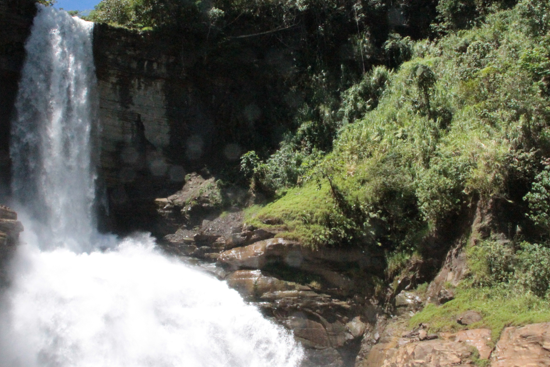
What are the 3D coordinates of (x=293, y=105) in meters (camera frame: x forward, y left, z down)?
(23.86, -0.81, -3.47)

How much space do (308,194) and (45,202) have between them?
33.2 ft

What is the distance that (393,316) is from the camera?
14.7 m

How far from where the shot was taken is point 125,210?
72.3 ft

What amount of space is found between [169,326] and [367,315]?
19.3ft

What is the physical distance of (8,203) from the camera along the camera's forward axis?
1999cm

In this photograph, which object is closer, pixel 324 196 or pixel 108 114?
pixel 324 196

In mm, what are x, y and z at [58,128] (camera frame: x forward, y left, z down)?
(20982, 8552, -2150)

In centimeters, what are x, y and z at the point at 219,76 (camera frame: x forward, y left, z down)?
(2448, 256, -491)

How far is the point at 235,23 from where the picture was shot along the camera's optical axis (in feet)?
83.1

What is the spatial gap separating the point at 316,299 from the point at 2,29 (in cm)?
1611

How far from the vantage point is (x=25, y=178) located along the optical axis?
66.8ft

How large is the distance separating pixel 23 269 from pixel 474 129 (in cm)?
1456

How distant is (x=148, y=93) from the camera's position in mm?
22779

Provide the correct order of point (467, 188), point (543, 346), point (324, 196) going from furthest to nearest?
point (324, 196)
point (467, 188)
point (543, 346)

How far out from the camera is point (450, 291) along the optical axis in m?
13.6

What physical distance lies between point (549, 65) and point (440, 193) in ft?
16.6

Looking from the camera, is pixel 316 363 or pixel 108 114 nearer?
pixel 316 363

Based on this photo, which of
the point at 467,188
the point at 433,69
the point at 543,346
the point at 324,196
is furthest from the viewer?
the point at 433,69

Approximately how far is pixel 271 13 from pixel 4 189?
14.1 metres

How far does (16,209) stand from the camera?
19872 millimetres

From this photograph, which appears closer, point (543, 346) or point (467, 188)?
point (543, 346)

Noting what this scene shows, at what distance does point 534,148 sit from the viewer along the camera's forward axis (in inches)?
556
